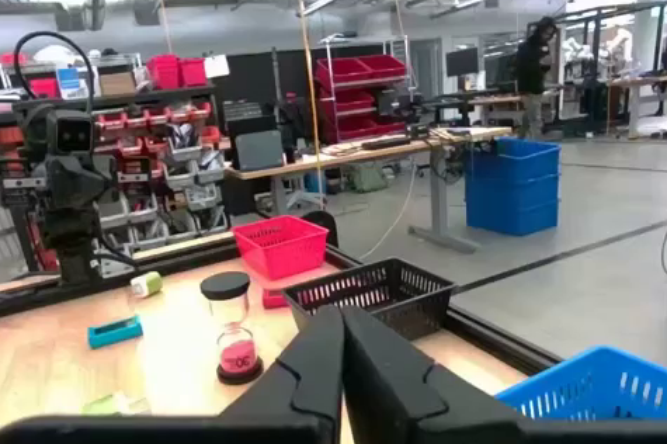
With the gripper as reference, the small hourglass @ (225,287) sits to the left.
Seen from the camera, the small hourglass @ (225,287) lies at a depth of 0.405 metres.
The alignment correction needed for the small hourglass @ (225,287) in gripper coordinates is 0.073 metres left and 0.122 metres down.
